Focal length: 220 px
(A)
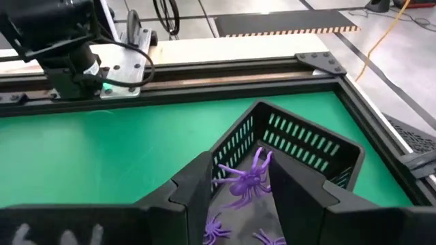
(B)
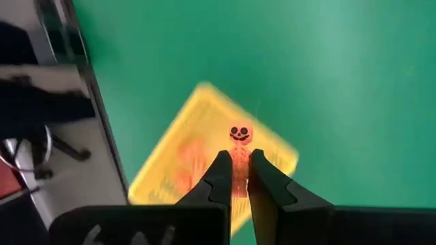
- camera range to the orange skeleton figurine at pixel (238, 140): 0.102 m
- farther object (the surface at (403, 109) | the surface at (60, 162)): the surface at (60, 162)
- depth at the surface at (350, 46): 0.210 m
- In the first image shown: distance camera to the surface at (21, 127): 0.282 m
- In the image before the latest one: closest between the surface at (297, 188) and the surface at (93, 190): the surface at (297, 188)
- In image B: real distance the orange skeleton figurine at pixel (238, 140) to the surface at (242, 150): 0.005 m
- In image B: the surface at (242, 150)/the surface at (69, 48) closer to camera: the surface at (242, 150)
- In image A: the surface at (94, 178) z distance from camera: 0.238 m
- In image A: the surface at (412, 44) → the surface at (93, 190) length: 3.121 m
